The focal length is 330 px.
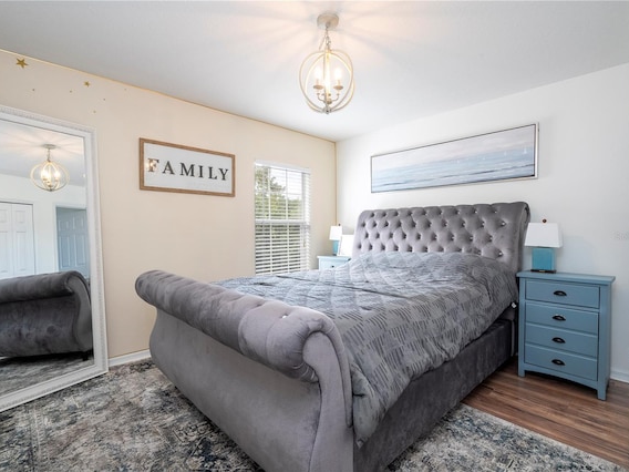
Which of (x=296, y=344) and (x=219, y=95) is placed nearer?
(x=296, y=344)

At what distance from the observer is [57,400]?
2188mm

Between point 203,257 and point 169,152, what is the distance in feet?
3.63

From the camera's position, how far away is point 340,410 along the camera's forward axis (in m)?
1.23

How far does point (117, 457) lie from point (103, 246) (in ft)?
5.64

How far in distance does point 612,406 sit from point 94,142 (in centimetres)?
426

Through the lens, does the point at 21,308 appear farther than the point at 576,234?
No

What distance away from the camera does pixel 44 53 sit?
7.61ft

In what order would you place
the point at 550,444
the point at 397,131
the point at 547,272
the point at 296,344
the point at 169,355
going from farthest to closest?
the point at 397,131 → the point at 547,272 → the point at 169,355 → the point at 550,444 → the point at 296,344

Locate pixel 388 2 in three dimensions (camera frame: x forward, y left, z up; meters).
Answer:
(1.90, -0.42, 1.34)

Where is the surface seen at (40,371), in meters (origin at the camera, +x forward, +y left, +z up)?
(2.31, 2.02, -1.00)

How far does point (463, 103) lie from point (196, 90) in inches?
104

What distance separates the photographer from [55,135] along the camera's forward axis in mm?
2421

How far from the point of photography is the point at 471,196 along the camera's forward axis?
3.49 metres

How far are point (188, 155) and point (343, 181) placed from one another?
2232 mm

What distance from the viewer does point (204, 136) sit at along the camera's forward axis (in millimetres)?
3387

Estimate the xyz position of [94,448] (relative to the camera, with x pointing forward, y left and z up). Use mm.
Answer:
(1709, 1194, -1149)

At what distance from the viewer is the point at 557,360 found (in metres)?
2.53

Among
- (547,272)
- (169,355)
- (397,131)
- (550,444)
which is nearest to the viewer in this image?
(550,444)

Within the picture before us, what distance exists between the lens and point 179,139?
3.21m

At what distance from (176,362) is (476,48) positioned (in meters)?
3.01

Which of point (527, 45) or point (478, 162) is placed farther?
point (478, 162)

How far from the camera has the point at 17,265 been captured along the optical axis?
218 cm
